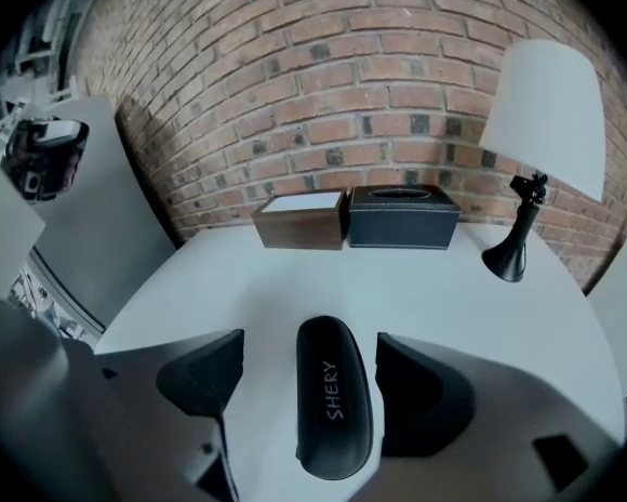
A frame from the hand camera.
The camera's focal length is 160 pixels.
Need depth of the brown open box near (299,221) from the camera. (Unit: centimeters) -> Roughly 33.0 cm
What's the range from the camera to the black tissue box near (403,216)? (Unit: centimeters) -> Roughly 27.0 cm
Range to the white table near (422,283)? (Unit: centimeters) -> Roughly 24.4 cm
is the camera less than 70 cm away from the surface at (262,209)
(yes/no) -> Yes
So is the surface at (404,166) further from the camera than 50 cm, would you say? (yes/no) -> No
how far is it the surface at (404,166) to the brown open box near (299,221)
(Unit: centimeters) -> Roughly 27.1 cm
